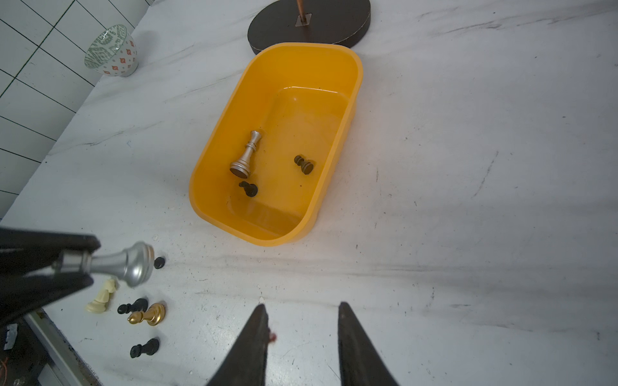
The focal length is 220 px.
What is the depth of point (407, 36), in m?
0.324
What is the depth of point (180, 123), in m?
0.406
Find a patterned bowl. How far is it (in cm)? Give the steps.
Location: (112, 58)
Endpoints: (89, 68), (134, 42)
Apparent size = √((134 - 89)² + (68 - 42)²) = 52 px
True size ≈ 11.2 cm
Distance = focal length × true size / apparent size = 220 × 11.2 / 52 = 47.4 cm
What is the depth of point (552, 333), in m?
0.184
